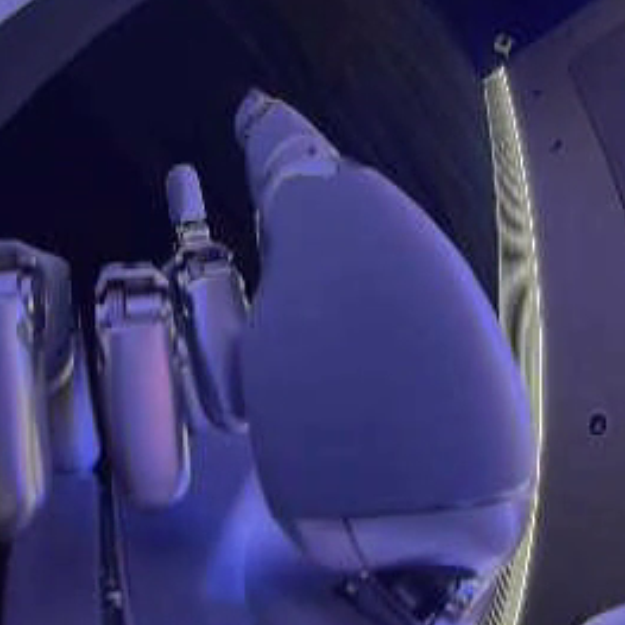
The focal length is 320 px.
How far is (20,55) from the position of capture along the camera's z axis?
138 mm

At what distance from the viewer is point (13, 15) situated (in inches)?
4.15

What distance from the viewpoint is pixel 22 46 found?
134 mm

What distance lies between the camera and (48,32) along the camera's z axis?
151 millimetres
